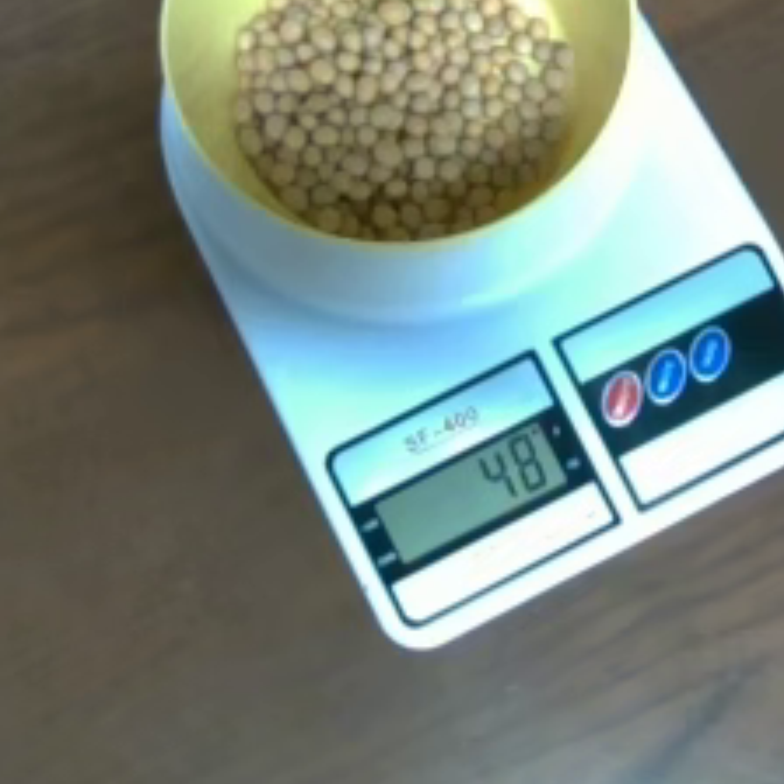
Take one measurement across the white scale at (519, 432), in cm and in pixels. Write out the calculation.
Physical size ≈ 15.1 cm
Edges: (287, 432), (750, 201)
Size in pixels = √((750 − 287)² + (432 − 201)²) = 517 px
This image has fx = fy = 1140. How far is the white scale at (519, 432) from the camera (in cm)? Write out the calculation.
Distance from the camera = focal length × physical size / size in pixels = 1140 × 15.1 / 517 = 33.3 cm
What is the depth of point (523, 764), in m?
0.322
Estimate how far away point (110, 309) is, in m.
0.353
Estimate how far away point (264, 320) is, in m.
0.325
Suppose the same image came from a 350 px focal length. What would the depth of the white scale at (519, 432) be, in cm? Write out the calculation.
Distance from the camera = focal length × physical size / size in pixels = 350 × 15.1 / 517 = 10.2 cm
